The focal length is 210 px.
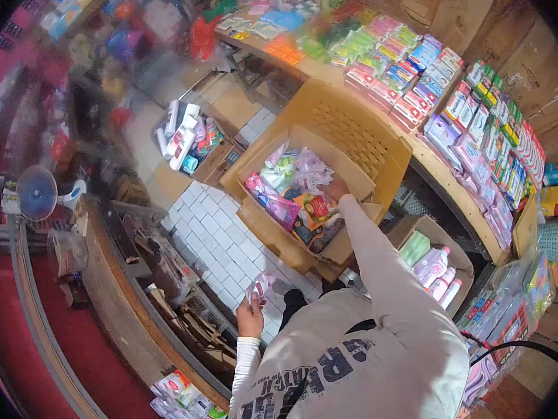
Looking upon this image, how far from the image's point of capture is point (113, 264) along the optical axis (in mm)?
716

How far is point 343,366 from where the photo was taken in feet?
0.747

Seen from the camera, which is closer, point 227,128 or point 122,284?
point 122,284

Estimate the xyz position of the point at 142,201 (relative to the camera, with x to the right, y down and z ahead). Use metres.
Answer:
(-1.109, -0.067, 1.480)

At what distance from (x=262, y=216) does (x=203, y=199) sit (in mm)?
719

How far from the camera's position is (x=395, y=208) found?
3.716ft

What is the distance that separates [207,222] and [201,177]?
766 mm

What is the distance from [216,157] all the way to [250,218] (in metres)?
0.370

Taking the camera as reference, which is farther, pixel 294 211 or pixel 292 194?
pixel 292 194

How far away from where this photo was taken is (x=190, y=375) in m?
0.602

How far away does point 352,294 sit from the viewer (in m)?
0.594

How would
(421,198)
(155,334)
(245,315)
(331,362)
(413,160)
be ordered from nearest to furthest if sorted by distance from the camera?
(331,362), (245,315), (413,160), (155,334), (421,198)

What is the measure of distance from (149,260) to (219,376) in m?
0.683

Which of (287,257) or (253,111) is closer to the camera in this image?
(287,257)

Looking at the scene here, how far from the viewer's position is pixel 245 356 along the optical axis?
16.32 inches

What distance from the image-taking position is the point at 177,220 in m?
1.526

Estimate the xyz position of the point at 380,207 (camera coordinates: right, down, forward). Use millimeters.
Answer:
(350, -8, 681)

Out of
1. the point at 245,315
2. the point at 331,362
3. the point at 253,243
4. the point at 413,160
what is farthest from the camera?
the point at 253,243

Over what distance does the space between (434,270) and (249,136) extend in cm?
142.7

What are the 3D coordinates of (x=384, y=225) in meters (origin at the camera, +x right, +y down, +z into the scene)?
(0.429, 0.067, 0.796)

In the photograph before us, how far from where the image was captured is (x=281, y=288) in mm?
1356

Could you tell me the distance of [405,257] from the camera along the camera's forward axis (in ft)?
1.688

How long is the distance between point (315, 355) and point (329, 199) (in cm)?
56.2
